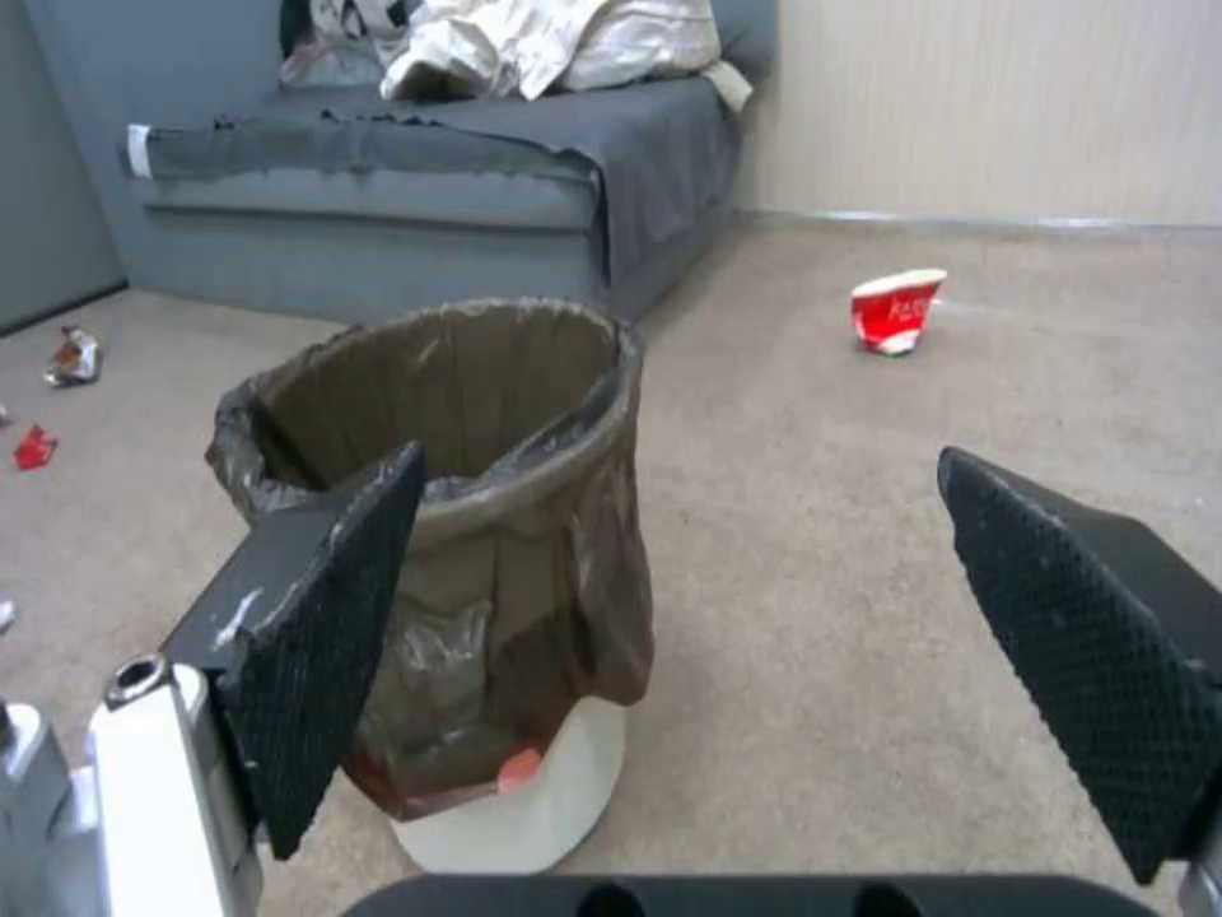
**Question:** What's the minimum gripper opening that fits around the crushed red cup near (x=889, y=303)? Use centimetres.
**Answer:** 11.7

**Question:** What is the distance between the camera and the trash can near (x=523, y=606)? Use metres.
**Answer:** 0.329

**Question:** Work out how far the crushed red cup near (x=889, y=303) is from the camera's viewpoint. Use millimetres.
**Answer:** 931

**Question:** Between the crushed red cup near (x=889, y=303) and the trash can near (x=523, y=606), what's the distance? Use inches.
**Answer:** 31.3

